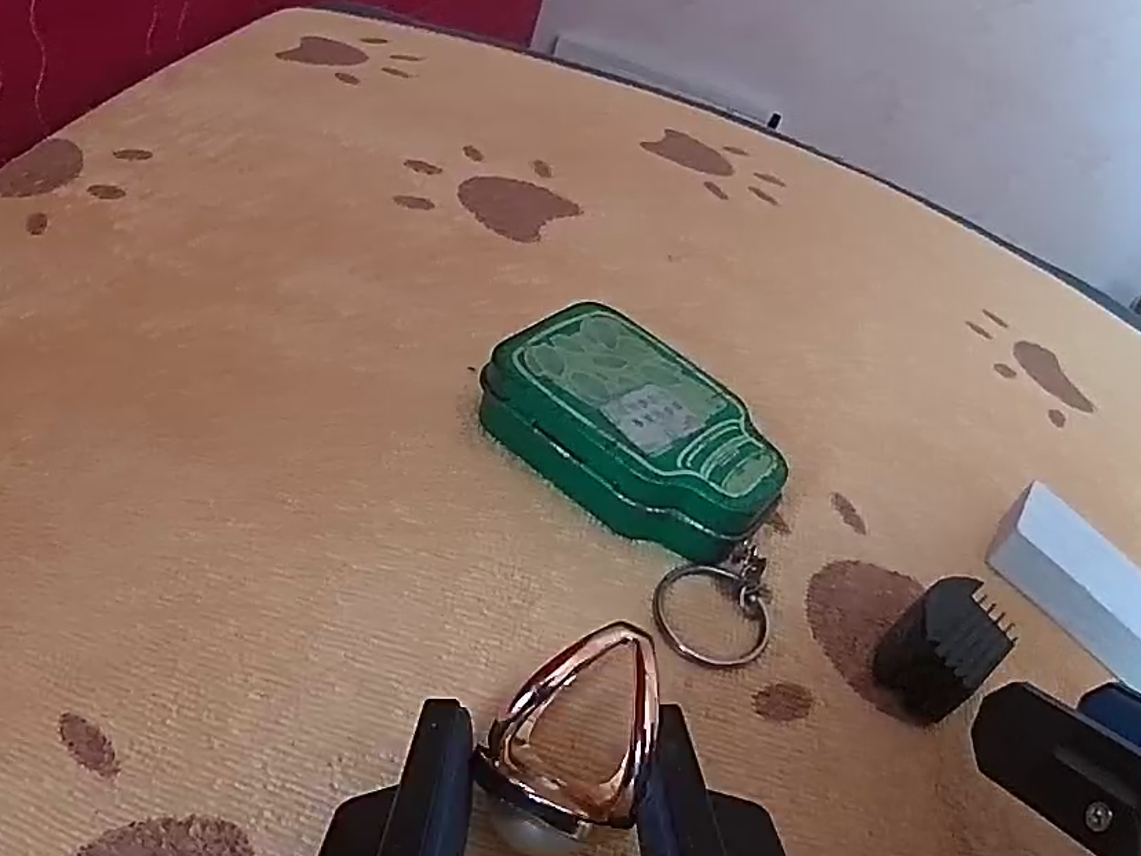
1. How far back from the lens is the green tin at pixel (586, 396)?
176 mm
